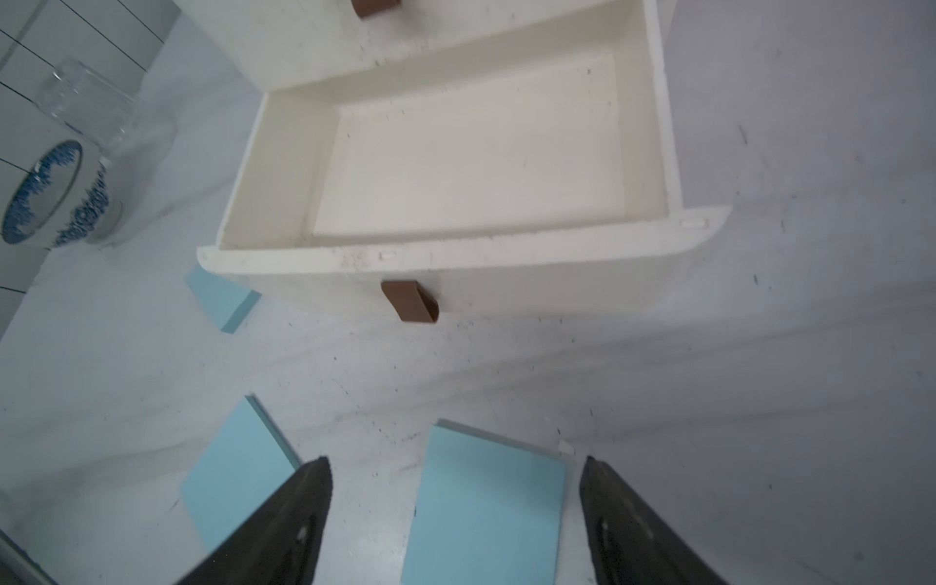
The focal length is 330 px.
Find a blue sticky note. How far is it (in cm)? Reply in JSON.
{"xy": [492, 488], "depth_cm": 17.8}
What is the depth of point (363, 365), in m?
0.228
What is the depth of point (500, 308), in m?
0.196
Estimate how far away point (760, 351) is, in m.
0.160
